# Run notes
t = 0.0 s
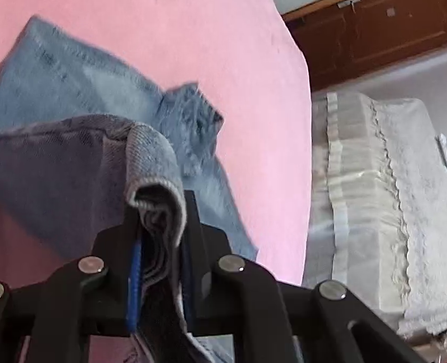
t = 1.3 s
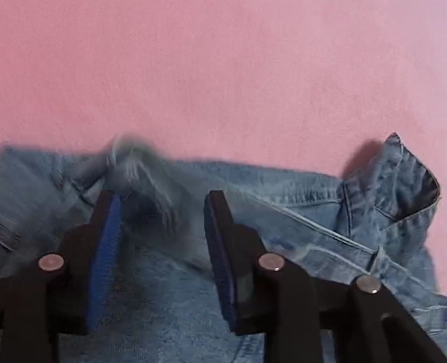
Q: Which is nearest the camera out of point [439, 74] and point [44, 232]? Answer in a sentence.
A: The nearer one is point [44, 232].
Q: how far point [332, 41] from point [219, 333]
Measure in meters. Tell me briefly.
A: Roughly 0.31 metres.
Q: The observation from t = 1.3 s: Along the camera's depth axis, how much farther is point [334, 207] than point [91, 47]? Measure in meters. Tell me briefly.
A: 0.07 metres farther.
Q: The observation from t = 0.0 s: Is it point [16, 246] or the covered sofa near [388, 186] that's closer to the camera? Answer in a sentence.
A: Point [16, 246] is nearer.
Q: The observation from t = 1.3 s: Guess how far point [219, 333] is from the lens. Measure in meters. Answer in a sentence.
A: The depth is 0.20 metres.
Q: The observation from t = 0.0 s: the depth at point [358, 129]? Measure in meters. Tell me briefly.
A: 2.33 metres.
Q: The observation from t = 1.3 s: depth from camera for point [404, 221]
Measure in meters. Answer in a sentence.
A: Its depth is about 0.31 metres.
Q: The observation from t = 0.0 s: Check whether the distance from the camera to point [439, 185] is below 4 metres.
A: yep
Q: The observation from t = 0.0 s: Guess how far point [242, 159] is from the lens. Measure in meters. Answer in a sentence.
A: I'd estimate 0.85 metres.
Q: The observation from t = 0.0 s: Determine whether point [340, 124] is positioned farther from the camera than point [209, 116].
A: yep
